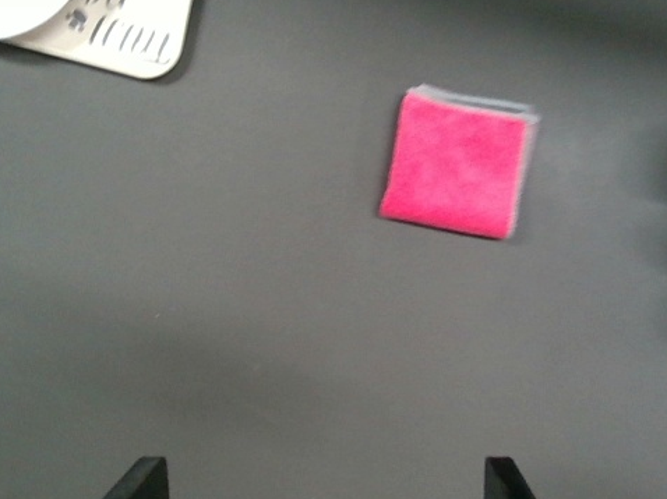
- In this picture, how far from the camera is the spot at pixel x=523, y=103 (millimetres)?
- Maybe 494 millimetres.
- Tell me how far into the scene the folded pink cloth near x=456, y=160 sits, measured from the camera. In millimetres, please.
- About 486 millimetres from the camera.
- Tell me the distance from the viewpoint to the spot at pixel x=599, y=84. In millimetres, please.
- It's 487 millimetres away.
